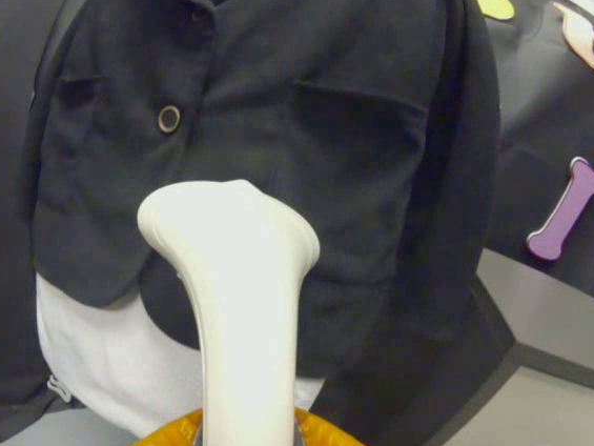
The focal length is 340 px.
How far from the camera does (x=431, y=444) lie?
0.764ft

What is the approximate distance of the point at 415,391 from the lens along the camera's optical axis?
0.913 feet

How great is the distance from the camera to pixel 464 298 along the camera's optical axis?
259 mm

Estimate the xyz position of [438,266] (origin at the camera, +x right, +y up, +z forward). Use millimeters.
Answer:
(123, -38, 271)

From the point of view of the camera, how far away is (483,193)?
249 millimetres

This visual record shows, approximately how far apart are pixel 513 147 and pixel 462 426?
0.661 meters

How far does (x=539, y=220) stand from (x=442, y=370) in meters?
0.615

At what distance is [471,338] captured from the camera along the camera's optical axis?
0.244 m

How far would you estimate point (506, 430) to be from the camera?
0.682ft

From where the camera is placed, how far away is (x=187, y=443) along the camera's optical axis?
0.089m

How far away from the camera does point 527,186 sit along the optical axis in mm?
636

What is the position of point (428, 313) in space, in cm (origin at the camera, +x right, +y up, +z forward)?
(11.9, -8.7, 27.5)

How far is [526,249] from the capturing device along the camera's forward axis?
2.215ft

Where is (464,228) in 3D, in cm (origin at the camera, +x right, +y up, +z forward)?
(14.1, 0.0, 26.0)
